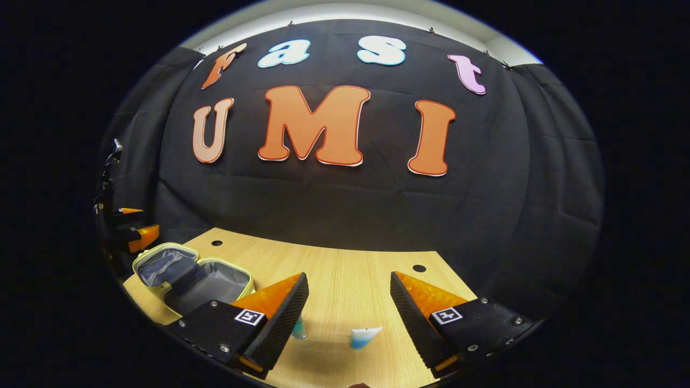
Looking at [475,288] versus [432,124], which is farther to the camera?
[475,288]

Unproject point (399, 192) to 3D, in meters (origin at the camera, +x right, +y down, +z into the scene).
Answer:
(0.176, -0.025, 0.567)

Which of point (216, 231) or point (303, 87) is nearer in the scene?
point (303, 87)

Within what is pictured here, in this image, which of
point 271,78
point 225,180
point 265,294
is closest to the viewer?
point 265,294

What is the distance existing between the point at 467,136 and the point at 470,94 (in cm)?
21.9

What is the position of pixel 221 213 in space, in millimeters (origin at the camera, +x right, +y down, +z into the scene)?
(-559, 73, 619)

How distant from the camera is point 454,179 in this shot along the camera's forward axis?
21.31 inches

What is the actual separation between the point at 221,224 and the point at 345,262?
0.593 meters

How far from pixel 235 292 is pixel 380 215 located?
1.815 ft

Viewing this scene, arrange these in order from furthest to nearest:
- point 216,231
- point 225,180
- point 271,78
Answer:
point 216,231 > point 225,180 > point 271,78

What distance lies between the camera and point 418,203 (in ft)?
1.902

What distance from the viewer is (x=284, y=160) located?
537 mm

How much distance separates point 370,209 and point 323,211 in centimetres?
16.4

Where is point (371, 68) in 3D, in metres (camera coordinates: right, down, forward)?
(0.084, -0.507, 0.428)

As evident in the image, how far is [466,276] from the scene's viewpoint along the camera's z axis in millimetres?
698

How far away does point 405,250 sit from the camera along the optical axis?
2.150 feet

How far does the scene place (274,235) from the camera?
2.127ft

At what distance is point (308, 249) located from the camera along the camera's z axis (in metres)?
0.642

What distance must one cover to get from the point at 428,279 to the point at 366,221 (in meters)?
0.333

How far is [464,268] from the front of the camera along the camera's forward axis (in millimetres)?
682

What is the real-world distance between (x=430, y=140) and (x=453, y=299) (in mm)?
555

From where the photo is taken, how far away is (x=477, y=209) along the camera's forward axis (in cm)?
57.5

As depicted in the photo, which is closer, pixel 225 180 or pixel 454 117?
pixel 454 117
